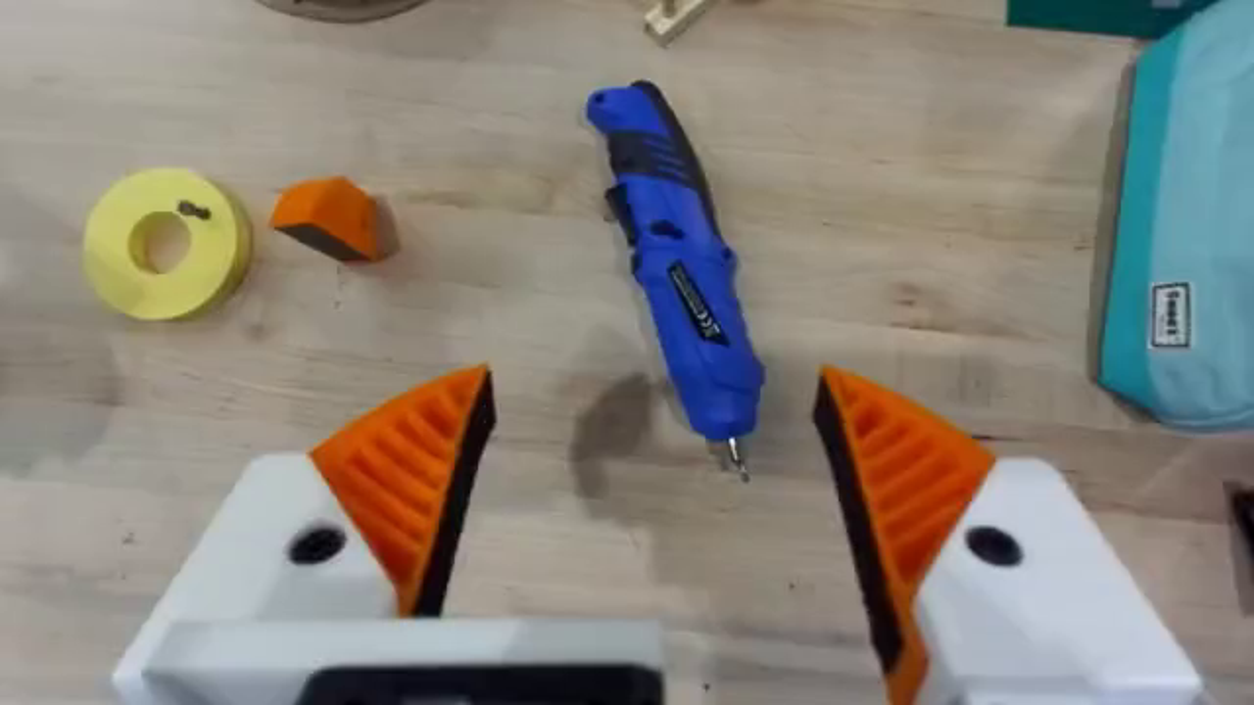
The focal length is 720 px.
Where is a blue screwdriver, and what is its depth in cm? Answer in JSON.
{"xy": [682, 304], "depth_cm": 37.1}
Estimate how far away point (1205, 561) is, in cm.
39.4
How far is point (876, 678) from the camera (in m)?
0.39
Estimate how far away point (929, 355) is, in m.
0.41
